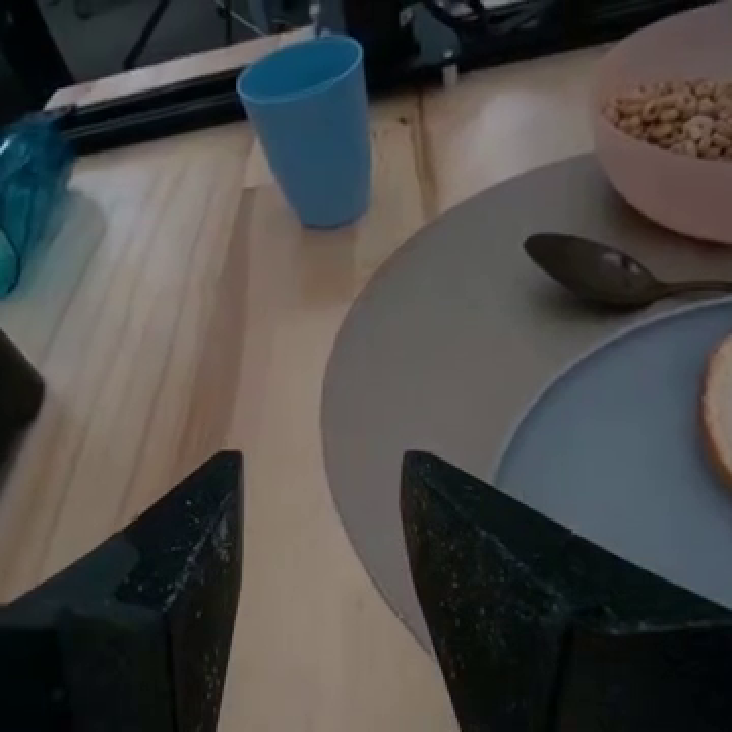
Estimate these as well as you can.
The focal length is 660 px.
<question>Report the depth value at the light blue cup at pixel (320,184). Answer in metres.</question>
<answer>0.412 m</answer>
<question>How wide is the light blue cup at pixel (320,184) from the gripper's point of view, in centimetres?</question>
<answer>6.5 cm</answer>
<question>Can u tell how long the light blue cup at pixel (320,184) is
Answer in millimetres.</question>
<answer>113 mm</answer>
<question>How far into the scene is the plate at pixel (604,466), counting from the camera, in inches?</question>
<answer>10.7 in</answer>
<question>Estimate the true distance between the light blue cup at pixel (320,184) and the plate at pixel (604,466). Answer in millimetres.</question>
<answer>237 mm</answer>
